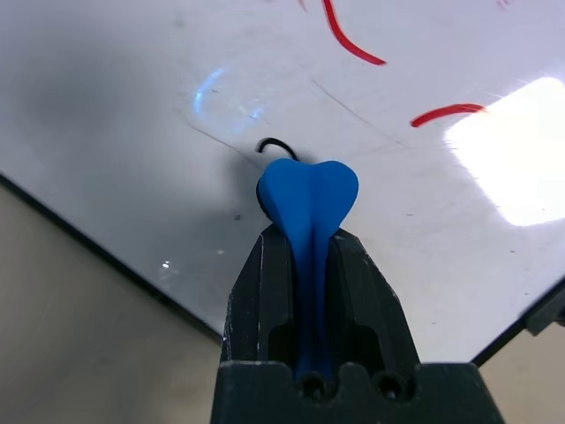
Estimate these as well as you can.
Input: Tell me the distance between the camera and the eraser at pixel (310,199). Round it. Reply in plain English.
Output: About 11cm.
Input: Distance of the eraser at pixel (310,199) relative to point (370,58)? Round it. Reply in plain English.
Output: About 6cm, straight-line.
Input: Which one's nearer, point (50,245) or point (379,296)? Reply in plain English.
Output: It looks like point (379,296) is nearer.
Input: Is point (94,32) nearer to the camera than point (289,294), or the other way round? Reply in plain English.
Output: Point (289,294) is nearer.
Input: Can you tell how far point (370,58) is from the camera? Round it. Reply in plain English.
Output: The depth is 12cm.
Input: Point (94,32) to point (289,294), how far? Round it. Reply in plain English.
Output: About 12cm, straight-line.
Input: farther from camera: point (285,92) than point (348,294)? (Y/N)
Output: Y
Input: How far apart are point (348,294) and point (50,245) in real space, point to point? Round it. Reply in plain English.
Output: Looks like 12cm.
